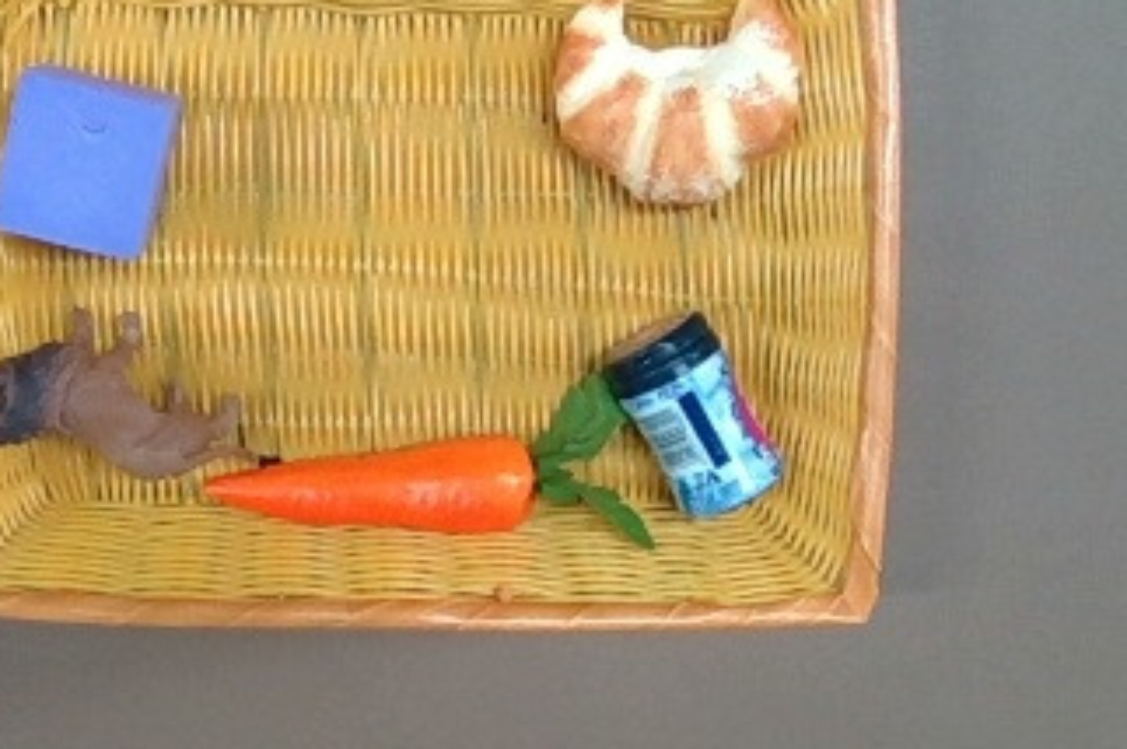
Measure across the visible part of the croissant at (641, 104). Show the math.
Actual size ~ 9.7 cm
Edge pixels: (554, 110), (798, 94)
Apparent size = sqrt((798 - 554)**2 + (110 - 94)**2) = 245 px
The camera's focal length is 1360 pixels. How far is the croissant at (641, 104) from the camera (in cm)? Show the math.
Depth = focal length * actual size / apparent size = 1360 * 9.7 / 245 = 53.8 cm
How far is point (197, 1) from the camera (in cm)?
56.5
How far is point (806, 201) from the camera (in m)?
0.566
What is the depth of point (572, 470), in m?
0.599
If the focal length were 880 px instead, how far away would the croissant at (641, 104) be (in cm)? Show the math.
Depth = focal length * actual size / apparent size = 880 * 9.7 / 245 = 34.8 cm
